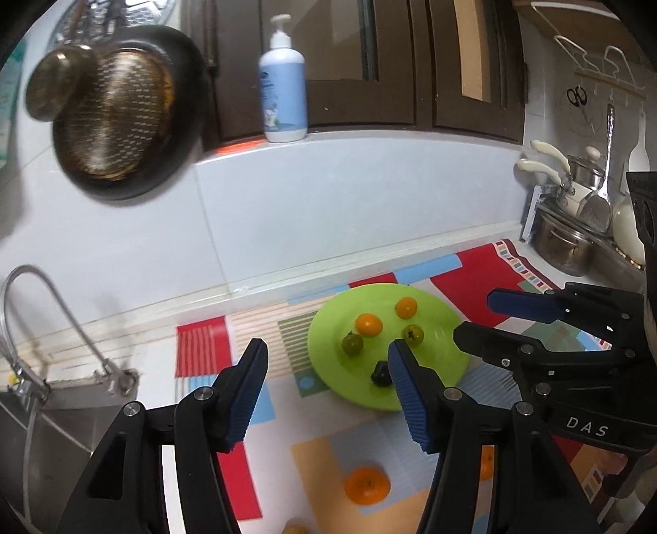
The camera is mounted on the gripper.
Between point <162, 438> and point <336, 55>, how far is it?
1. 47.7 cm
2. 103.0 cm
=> 1.
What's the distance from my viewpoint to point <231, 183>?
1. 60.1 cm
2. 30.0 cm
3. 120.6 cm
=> 2.
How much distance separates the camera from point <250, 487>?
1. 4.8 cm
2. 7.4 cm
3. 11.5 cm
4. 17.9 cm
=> 4.
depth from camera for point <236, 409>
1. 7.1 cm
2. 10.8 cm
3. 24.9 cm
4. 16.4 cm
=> 1.
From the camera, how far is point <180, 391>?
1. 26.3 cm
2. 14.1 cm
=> 1.
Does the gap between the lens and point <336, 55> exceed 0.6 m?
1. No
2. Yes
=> 1.
